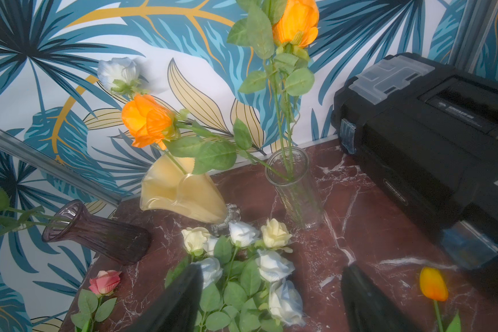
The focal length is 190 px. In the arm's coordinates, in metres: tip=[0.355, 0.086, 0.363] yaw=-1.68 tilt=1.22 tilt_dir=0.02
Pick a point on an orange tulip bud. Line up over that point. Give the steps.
Orange tulip bud: pixel (434, 289)
Spot straight below the gripper: (338, 330)
Gap right in the image ≈ 0.160 m
Gap up in the image ≈ 0.044 m
Image right, in the arm's axes = (cos(yaw), sin(yaw)) = (cos(-1.68), sin(-1.68)) = (-0.109, -0.994)
Image up, in the arm's axes = (-sin(yaw), cos(yaw)) = (0.994, -0.109)
Move = gap right × image right + gap up × image up = 0.160 × (-0.109, -0.994) + 0.044 × (0.994, -0.109) = (0.026, -0.164) m
Target = tip + move = (0.355, 0.086) + (0.026, -0.164) = (0.381, -0.078) m
Length of the move = √(0.026² + (-0.164)²) = 0.166 m
Lined up to begin with (within 0.02 m)? 0.166 ≥ 0.02, so no
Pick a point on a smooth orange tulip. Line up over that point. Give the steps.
Smooth orange tulip: pixel (295, 29)
Spot straight below the gripper: (338, 330)
Gap right in the image ≈ 0.037 m (measured parallel to the ground, though from here the point appears left of the landing spot)
Gap up in the image ≈ 0.265 m
Image right, in the arm's axes = (cos(yaw), sin(yaw)) = (cos(-1.68), sin(-1.68)) = (-0.109, -0.994)
Image up, in the arm's axes = (-sin(yaw), cos(yaw)) = (0.994, -0.109)
Move = gap right × image right + gap up × image up = 0.037 × (-0.109, -0.994) + 0.265 × (0.994, -0.109) = (0.259, -0.066) m
Target = tip + move = (0.355, 0.086) + (0.259, -0.066) = (0.614, 0.020) m
Length of the move = √(0.259² + (-0.066)²) = 0.267 m
Lined up to begin with (within 0.02 m)? 0.267 ≥ 0.02, so no
